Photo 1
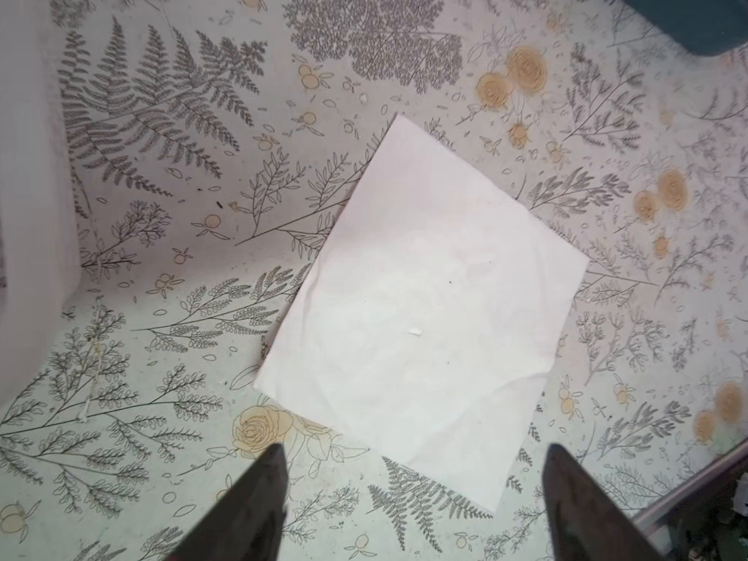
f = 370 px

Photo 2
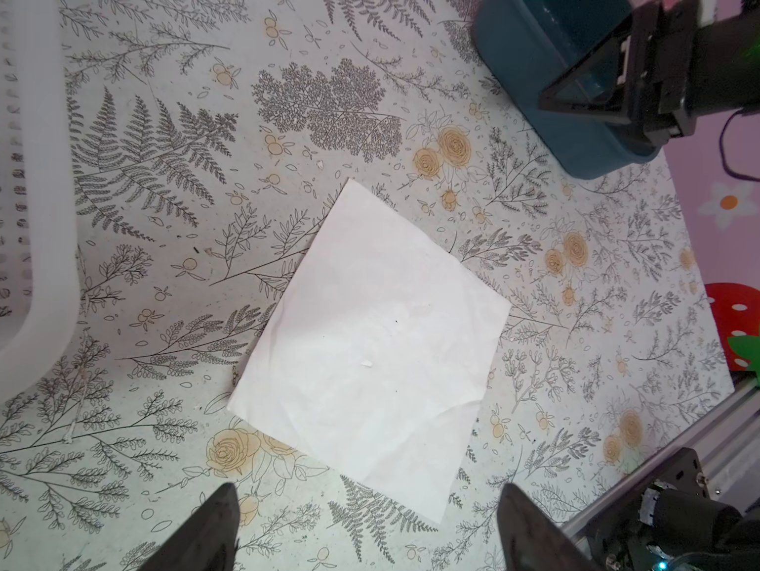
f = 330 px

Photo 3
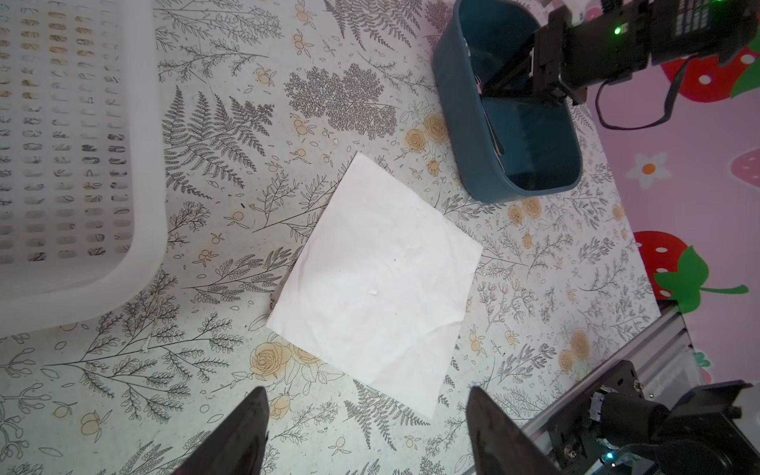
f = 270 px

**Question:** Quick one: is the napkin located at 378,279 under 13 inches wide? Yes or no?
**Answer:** yes

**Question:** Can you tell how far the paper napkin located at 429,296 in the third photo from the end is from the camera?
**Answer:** 10.4 inches

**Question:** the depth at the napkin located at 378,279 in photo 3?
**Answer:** 11.1 inches

